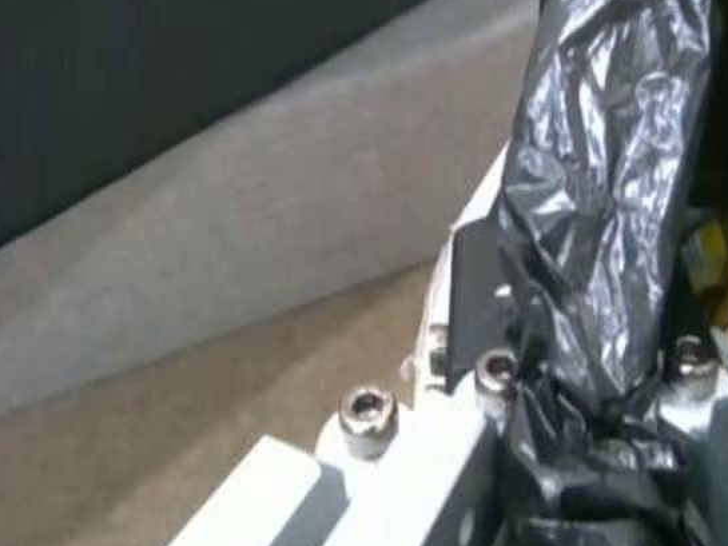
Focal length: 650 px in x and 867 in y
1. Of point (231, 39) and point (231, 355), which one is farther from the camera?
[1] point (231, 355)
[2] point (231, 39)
[1]
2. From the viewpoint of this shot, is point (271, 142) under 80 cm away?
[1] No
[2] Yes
[2]
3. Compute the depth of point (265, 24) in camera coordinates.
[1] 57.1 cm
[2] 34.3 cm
[2]
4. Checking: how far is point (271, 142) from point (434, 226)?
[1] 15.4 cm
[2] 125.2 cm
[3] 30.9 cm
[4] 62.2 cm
[1]
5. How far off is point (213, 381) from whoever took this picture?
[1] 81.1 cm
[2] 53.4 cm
[2]
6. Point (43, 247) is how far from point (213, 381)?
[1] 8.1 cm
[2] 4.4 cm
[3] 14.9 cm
[3]
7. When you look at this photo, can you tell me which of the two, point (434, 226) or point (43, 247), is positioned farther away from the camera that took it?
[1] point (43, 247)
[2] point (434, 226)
[2]
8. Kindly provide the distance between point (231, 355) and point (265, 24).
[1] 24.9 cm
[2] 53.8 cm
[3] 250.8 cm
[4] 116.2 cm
[1]
